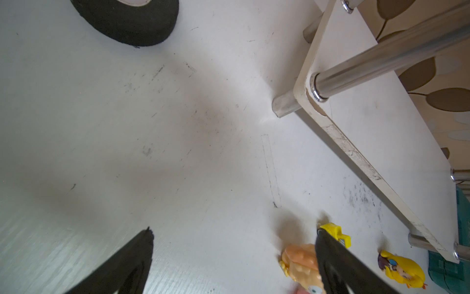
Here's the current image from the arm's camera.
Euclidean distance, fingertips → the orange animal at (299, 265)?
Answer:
Close to 0.118 m.
